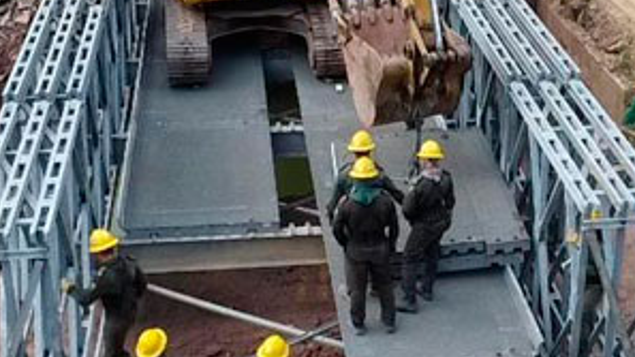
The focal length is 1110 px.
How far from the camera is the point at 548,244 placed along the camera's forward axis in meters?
9.64

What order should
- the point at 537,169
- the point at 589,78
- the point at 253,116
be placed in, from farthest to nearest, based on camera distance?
the point at 589,78 → the point at 253,116 → the point at 537,169

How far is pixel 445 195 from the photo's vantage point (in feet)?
29.6

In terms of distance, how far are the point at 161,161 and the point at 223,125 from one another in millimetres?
1001

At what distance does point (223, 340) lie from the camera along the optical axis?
36.5 feet

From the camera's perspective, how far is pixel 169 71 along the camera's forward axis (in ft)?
41.3

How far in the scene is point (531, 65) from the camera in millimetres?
10293

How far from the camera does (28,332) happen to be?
29.2ft

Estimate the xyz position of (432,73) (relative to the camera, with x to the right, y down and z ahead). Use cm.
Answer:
(100, -91, 956)

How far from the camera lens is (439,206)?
29.6 feet

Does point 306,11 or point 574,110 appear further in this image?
point 306,11

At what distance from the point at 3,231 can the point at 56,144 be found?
4.65 ft

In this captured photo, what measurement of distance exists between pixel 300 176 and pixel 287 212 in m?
2.94

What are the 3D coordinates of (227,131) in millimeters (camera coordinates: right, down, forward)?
(-960, -505, 11896)

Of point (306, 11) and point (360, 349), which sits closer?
point (360, 349)

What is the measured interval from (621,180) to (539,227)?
3.43 ft

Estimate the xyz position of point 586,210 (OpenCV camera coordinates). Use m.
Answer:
(2.00, 0.24, 8.19)

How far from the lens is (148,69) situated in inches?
521

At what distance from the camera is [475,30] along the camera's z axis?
1134cm

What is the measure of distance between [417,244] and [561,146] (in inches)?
56.4

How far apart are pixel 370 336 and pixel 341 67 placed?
4534mm

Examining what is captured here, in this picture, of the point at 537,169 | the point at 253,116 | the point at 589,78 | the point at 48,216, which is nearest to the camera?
the point at 48,216

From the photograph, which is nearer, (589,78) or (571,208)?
(571,208)
